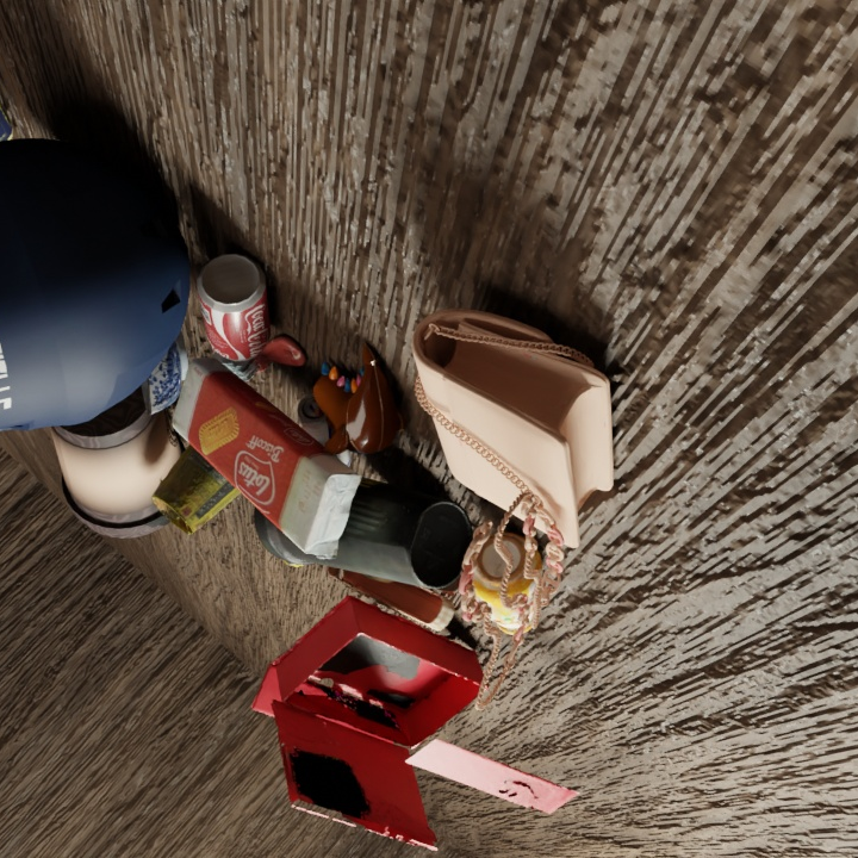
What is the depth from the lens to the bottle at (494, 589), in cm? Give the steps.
Edges: (521, 535), (503, 633)
Real size parallel to the image plane ≈ 8.2 cm
Size in pixels = √((521 - 503)² + (633 - 535)²) = 100 px
Focal length ≈ 1090 px
Distance from the camera = focal length × real size / size in pixels = 1090 × 8.2 / 100 = 89.4 cm
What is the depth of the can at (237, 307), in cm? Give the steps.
Edges: (229, 253), (236, 362)
Real size parallel to the image plane ≈ 8.8 cm
Size in pixels = √((236 - 229)² + (362 - 253)²) = 109 px
Distance from the camera = focal length × real size / size in pixels = 1090 × 8.8 / 109 = 88.0 cm
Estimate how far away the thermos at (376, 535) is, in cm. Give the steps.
Edges: (253, 512), (466, 552)
Real size parallel to the image plane ≈ 18.4 cm
Size in pixels = √((466 - 253)² + (552 - 512)²) = 217 px
Distance from the camera = focal length × real size / size in pixels = 1090 × 18.4 / 217 = 92.4 cm
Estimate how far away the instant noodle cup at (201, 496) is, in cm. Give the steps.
Edges: (182, 452), (233, 500)
Real size parallel to the image plane ≈ 8.6 cm
Size in pixels = √((233 - 182)² + (500 - 452)²) = 70 px
Distance from the camera = focal length × real size / size in pixels = 1090 × 8.6 / 70 = 133.9 cm
